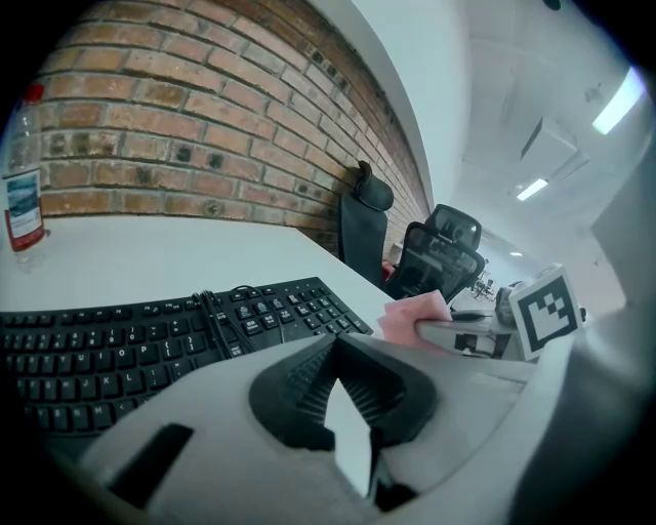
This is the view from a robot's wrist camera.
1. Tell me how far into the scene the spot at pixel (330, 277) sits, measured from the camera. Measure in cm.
~34.2 centimetres
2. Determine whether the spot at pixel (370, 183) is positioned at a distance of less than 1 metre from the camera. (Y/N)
Y
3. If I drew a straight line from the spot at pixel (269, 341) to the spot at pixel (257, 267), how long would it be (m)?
~0.170 metres
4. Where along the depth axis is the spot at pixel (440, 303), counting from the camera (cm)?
~18.1 centimetres
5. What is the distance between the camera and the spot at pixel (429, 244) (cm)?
~84.2 centimetres
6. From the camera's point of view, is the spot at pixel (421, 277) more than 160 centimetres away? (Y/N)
N
